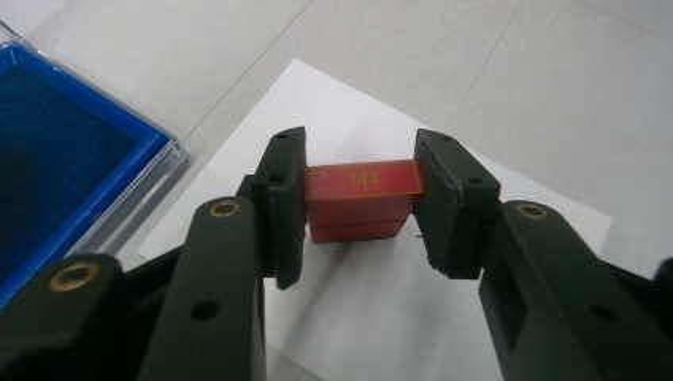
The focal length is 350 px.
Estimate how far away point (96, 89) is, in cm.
13.6
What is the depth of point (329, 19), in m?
0.17
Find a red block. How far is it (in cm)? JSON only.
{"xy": [362, 194], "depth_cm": 9.0}
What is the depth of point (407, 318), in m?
0.12
